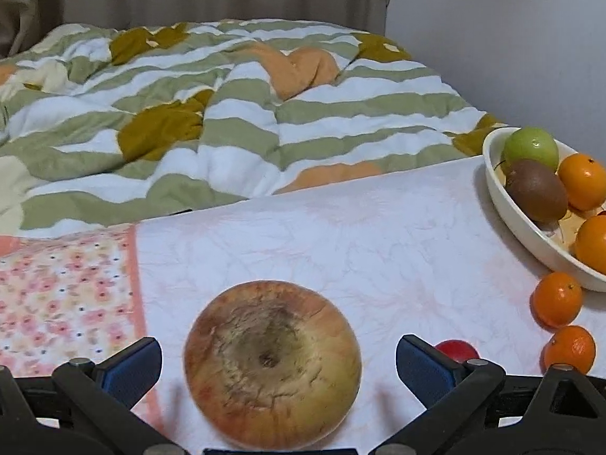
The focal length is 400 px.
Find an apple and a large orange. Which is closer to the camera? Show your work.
Apple: at (273, 364), depth: about 13.9 cm
Large orange: at (583, 175), depth: about 28.0 cm
Depths: 13.9 < 28.0
Answer: apple
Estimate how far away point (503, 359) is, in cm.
20.5
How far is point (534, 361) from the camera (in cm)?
20.5
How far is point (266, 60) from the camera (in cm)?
74.7
